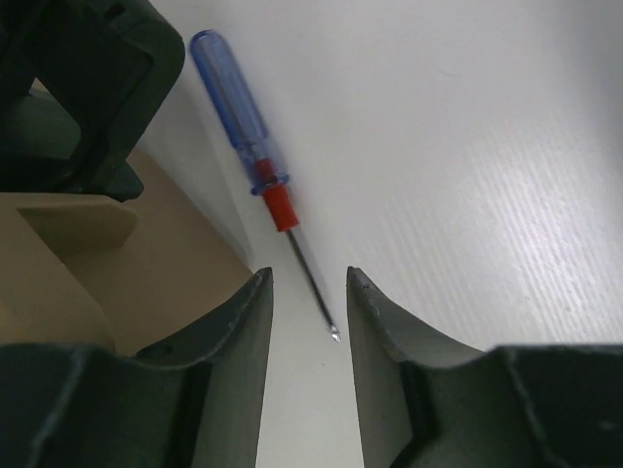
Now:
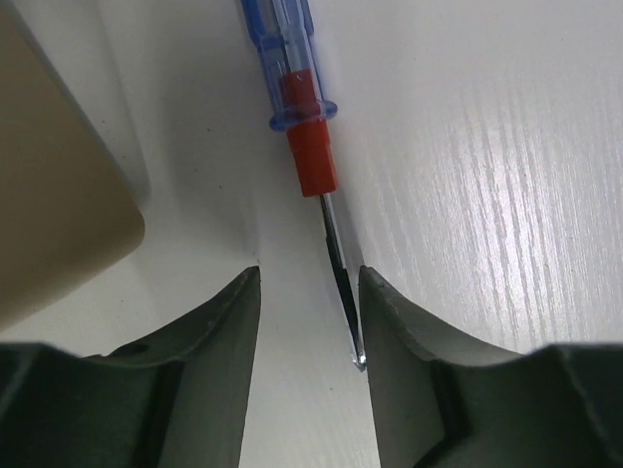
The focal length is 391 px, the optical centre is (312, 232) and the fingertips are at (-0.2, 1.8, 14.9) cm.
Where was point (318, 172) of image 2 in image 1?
[283, 215]
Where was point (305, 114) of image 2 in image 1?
[270, 182]
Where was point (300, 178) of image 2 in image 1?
[274, 221]
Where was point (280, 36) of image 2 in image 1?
[248, 141]
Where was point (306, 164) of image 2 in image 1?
[275, 212]
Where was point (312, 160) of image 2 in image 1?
[279, 209]
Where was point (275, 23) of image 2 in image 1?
[243, 134]
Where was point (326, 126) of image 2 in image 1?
[284, 188]
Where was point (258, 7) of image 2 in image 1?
[232, 127]
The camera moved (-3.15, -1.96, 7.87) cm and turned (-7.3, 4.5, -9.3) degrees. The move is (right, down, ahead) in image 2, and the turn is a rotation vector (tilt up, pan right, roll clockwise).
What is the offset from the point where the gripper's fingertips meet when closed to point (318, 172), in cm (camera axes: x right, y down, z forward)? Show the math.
Match in image 1: (283, 215)
Lens distortion: small
Without the rotation = (283, 215) rotated by (7.3, -4.5, 9.3) degrees = (259, 157)
Disparity in x = 259 - 318 = -59 px
Pixels from centre = 259 - 312 = -53 px
Depth = (focal length · move right - pixels from centre · move ahead) / disparity = (391 · (-3.15) - (-53) · 7.87) / (-59) = (-1231.65 - (-417.11)) / (-59) = -814.54 / (-59) = 13.8 cm
Right of the camera = (x - centre x) · depth / focal length = (318 - 312) · 13.8 / 391 = 0.2 cm
Down from the camera = (y - centre y) · depth / focal length = (172 - 232) · 13.8 / 391 = -2.1 cm
From the fingertips = (right, down, depth) - fingertips = (0.2, -2.1, 13.8) - (-0.2, 1.8, 14.9) = (0.4, -3.9, -1.1) cm
Is that point where the fingertips would close? no
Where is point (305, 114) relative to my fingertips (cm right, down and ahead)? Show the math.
Match in image 1: (270, 182)
Lens distortion: small
Without the rotation = (270, 182) rotated by (7.3, -4.5, 9.3) degrees = (250, 121)
Disparity in x = 250 - 305 = -55 px
Pixels from centre = 250 - 312 = -62 px
Depth = (focal length · move right - pixels from centre · move ahead) / disparity = (391 · (-3.15) - (-62) · 7.87) / (-55) = (-1231.65 - (-487.94)) / (-55) = -743.71 / (-55) = 13.5 cm
Right of the camera = (x - centre x) · depth / focal length = (305 - 312) · 13.5 / 391 = -0.2 cm
Down from the camera = (y - centre y) · depth / focal length = (114 - 232) · 13.5 / 391 = -4.1 cm
From the fingertips = (right, down, depth) - fingertips = (-0.2, -4.1, 13.5) - (-0.2, 1.8, 14.9) = (0.0, -5.9, -1.4) cm
Is that point where the fingertips would close? no
